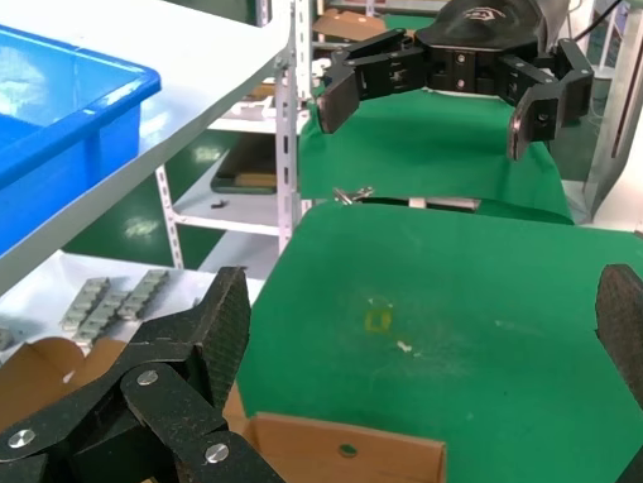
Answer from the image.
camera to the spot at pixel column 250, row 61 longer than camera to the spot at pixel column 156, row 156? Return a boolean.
True
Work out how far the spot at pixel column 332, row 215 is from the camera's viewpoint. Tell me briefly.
About 34.5 inches.
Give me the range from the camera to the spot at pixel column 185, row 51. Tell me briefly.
It's about 25.1 inches away.
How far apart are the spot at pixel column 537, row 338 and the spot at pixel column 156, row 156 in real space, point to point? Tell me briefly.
I'd say 18.4 inches.
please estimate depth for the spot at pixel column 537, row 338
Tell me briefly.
It's 25.0 inches away.
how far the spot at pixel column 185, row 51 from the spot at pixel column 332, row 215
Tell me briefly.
Around 13.4 inches, point to point.
